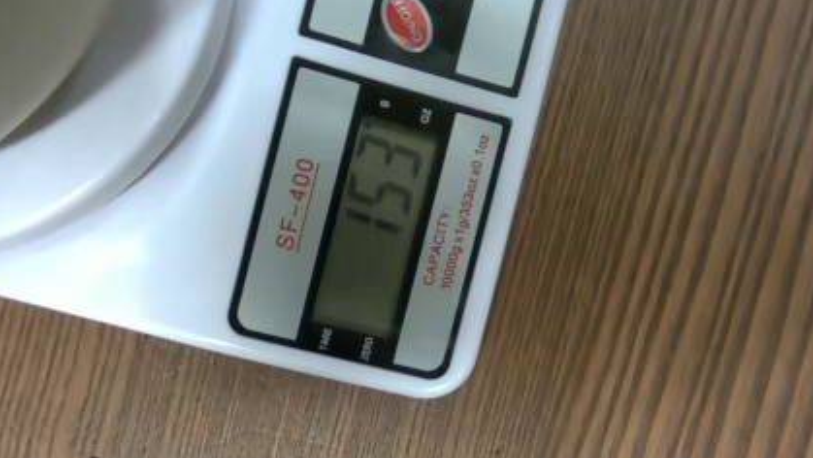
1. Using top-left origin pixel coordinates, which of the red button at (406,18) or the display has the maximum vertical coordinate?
The display.
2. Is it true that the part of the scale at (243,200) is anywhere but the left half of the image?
No.
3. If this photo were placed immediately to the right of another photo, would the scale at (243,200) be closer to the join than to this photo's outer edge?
Yes.
